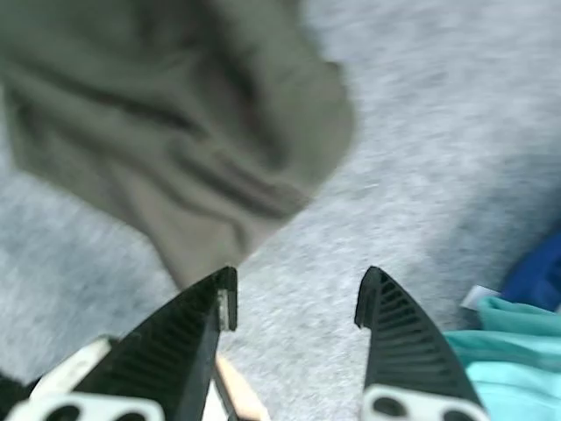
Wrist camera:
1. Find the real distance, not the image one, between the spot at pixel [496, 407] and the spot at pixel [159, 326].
about 15.2 centimetres
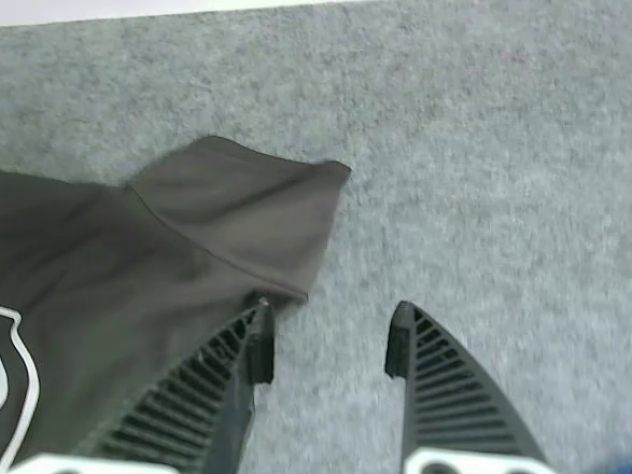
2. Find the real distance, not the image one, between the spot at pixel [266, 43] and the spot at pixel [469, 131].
about 15.4 centimetres
